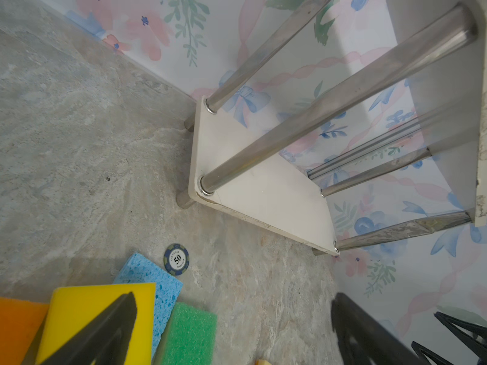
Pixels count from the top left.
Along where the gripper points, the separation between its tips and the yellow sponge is 5.3 cm.
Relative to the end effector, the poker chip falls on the left.
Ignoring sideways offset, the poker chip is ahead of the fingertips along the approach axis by 15.7 cm.
